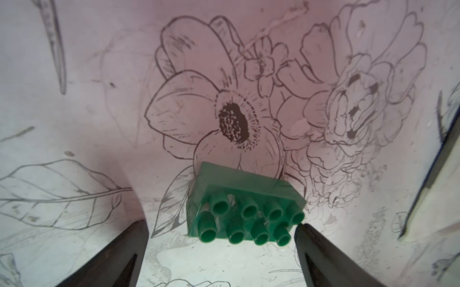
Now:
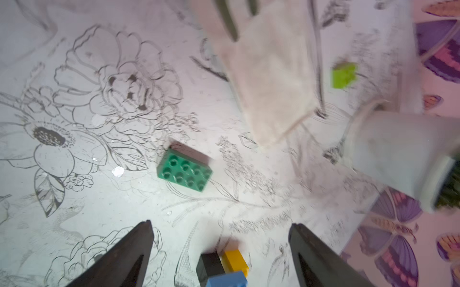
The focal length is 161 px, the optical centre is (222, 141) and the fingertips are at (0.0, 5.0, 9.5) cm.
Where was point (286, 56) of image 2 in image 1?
out of view
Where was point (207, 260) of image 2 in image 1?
out of view
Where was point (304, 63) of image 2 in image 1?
out of view
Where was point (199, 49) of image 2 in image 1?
[453, 87]
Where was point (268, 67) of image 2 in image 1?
out of view
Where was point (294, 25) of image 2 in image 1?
out of view
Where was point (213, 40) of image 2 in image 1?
out of view
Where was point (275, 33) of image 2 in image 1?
out of view
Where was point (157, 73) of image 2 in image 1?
[398, 96]
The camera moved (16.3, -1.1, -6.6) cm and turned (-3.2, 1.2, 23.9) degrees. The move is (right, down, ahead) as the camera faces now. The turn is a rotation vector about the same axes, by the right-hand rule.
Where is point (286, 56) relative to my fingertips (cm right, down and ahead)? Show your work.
Same point in image 1: out of view, so can't triangulate
Depth ≈ 22.0 cm
Right of the camera ≈ 8.7 cm
Down from the camera ≈ -10.9 cm
From the fingertips = (right, down, depth) − fingertips = (8.7, -10.9, 22.0) − (0.0, 5.0, 9.5) = (8.7, -15.9, 12.5) cm
Would the fingertips close on that exact spot? no
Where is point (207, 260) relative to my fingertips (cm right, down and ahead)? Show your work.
Same point in image 1: out of view, so can't triangulate
Depth ≈ 26.8 cm
Right of the camera ≈ -2.4 cm
Down from the camera ≈ 18.6 cm
From the fingertips = (right, down, depth) − fingertips = (-2.4, 18.6, 26.8) − (0.0, 5.0, 9.5) = (-2.4, 13.6, 17.3) cm
Would the fingertips close on that exact spot? no
